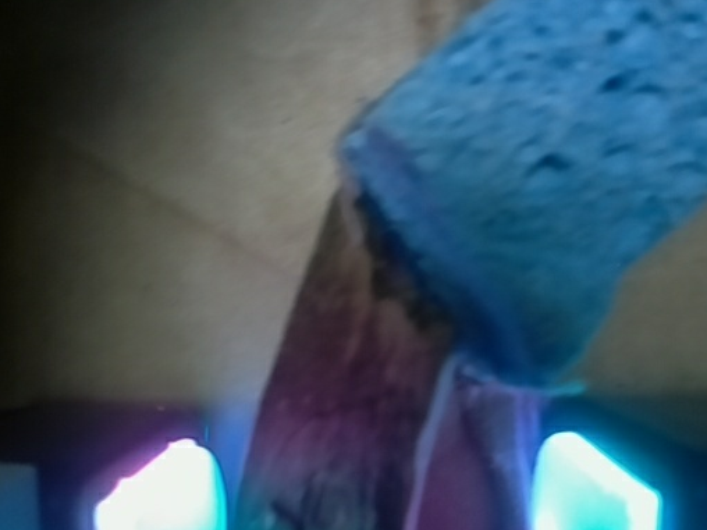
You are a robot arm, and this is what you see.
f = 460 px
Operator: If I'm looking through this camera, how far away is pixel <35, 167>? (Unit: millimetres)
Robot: 61 mm
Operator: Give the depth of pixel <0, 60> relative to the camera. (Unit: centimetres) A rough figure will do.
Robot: 6 cm
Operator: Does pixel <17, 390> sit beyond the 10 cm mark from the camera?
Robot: Nope
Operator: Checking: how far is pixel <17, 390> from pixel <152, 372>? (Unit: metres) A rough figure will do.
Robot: 0.02 m
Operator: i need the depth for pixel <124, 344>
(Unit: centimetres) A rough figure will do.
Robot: 6 cm
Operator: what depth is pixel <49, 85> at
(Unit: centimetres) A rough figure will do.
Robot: 6 cm
